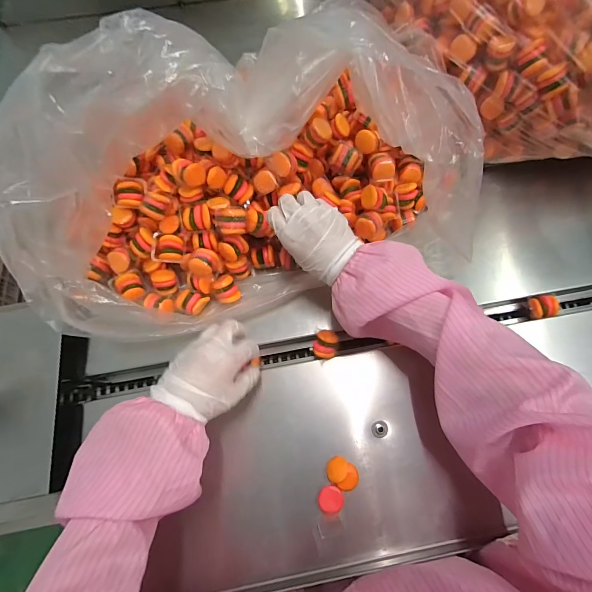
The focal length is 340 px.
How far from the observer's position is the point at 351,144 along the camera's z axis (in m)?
0.46

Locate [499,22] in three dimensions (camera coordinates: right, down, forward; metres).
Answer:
(0.233, -0.311, 0.368)

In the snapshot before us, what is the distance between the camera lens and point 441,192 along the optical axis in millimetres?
341

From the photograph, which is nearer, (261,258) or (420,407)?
(420,407)

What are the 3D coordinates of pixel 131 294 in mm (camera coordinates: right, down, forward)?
(-209, 0, 460)

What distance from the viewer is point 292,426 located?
0.41 meters

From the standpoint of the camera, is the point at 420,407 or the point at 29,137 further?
the point at 420,407

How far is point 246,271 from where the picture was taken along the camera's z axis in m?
0.48

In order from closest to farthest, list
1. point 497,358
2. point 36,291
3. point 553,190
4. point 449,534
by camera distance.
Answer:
point 497,358 → point 449,534 → point 36,291 → point 553,190

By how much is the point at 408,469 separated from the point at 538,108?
0.47 metres

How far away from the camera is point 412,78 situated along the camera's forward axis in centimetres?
32.0

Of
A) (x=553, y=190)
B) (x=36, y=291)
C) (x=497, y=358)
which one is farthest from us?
(x=553, y=190)

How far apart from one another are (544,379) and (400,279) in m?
0.15

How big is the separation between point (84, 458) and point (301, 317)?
10.50 inches

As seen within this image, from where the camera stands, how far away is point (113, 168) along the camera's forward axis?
36.4 centimetres

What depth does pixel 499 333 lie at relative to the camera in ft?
0.95

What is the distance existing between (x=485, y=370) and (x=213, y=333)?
27.9 centimetres

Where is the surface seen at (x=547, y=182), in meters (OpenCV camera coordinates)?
(0.427, -0.191, 0.531)

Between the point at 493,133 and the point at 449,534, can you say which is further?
the point at 493,133

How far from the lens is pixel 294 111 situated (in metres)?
0.39

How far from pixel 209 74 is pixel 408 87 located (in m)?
0.19

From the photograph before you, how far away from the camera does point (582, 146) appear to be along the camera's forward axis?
42.3cm

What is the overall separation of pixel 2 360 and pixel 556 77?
85.3 cm
